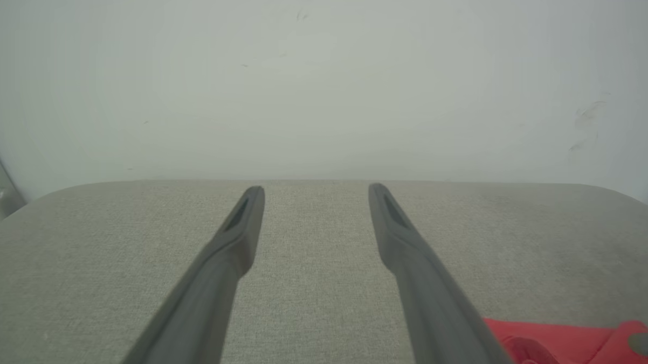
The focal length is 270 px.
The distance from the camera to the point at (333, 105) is 56.1 centimeters.
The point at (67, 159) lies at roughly 57.4 centimeters from the camera.
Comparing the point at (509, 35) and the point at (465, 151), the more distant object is the point at (465, 151).
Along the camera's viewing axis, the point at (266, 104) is 54.8 centimeters out.
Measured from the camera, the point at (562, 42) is 53.3 centimeters away.
